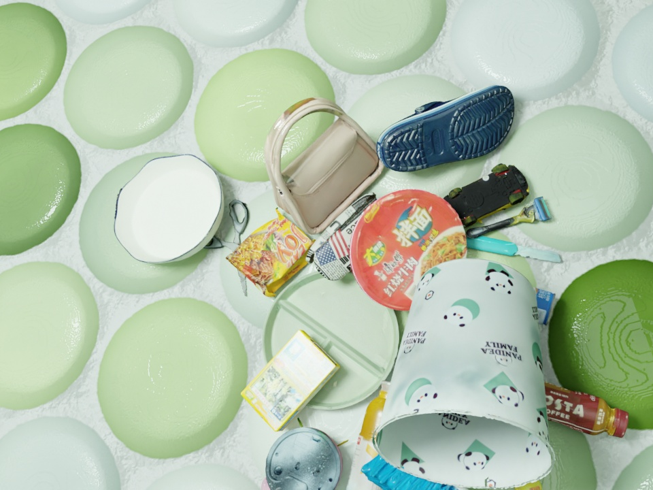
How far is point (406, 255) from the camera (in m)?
0.966
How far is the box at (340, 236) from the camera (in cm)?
103.6
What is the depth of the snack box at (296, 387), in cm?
98.9
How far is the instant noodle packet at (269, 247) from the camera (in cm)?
106.1
